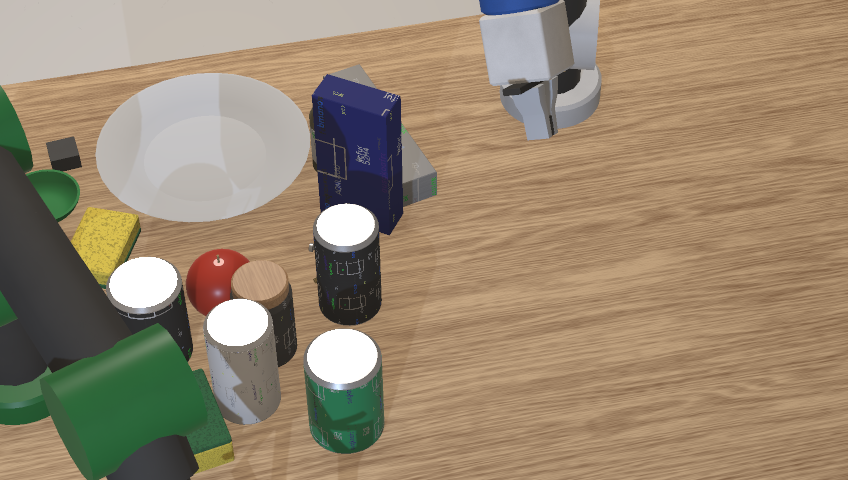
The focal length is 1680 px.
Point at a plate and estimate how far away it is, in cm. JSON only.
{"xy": [202, 147], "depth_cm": 191.7}
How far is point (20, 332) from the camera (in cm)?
159.8
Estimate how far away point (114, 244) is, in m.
1.79
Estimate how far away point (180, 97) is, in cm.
195.9
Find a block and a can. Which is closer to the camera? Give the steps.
Block: pixel (64, 154), depth ≈ 188.9 cm
Can: pixel (344, 390), depth ≈ 155.3 cm
Compare the depths: 155.3 < 188.9
Closer to the camera: can
